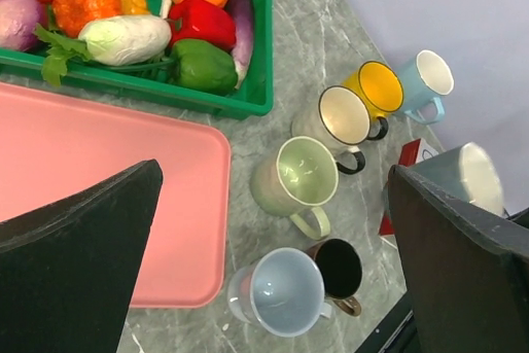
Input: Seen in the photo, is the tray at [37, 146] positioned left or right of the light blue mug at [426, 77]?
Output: left
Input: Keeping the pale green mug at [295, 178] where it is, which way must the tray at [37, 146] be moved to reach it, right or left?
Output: right
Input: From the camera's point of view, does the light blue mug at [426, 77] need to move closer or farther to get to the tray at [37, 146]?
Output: closer
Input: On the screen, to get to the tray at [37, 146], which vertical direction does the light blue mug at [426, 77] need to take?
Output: down
